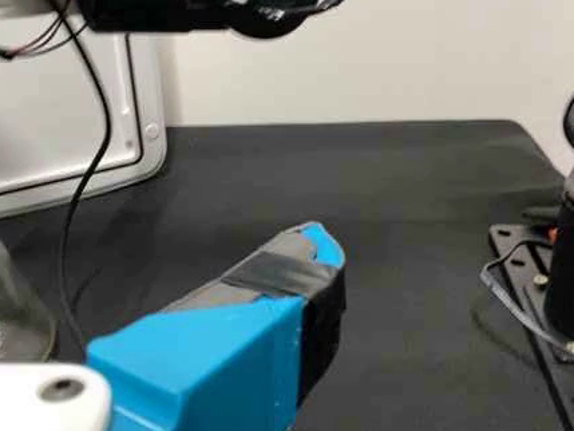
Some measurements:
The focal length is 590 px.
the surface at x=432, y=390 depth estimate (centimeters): 36.4
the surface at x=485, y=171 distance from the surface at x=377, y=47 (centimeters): 21.7
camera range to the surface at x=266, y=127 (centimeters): 80.0
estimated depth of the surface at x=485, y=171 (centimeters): 64.6
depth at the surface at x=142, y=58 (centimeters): 60.6
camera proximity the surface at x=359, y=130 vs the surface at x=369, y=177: surface at x=369, y=177
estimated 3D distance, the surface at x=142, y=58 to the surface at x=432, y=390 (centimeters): 42.8
